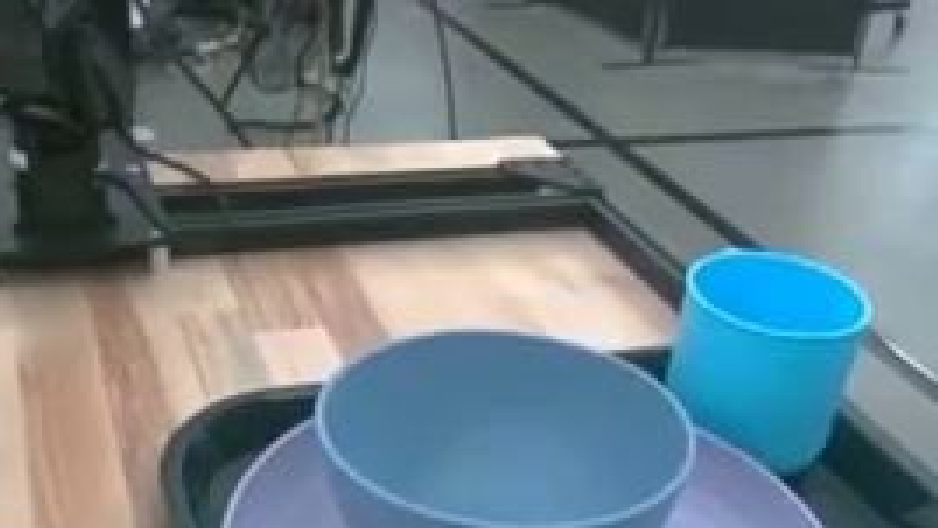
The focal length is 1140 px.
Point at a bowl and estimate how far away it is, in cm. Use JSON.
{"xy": [505, 442], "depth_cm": 51.4}
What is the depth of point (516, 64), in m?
4.06
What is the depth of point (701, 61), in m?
4.26
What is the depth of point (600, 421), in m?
0.50
